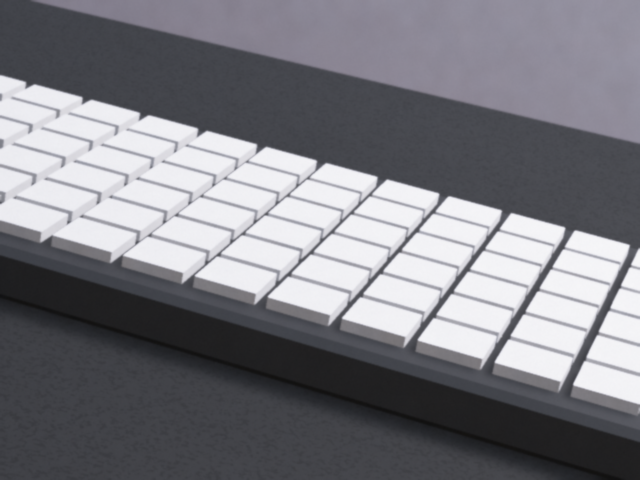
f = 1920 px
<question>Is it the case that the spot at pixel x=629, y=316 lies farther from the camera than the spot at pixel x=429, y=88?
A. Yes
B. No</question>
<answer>B</answer>
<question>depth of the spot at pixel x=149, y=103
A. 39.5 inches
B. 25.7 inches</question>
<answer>B</answer>
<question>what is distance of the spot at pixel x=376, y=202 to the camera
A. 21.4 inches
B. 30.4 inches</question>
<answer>A</answer>
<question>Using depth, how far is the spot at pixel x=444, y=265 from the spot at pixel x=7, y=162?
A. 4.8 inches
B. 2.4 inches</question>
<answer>A</answer>
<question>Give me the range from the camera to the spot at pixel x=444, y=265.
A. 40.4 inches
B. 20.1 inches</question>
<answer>B</answer>
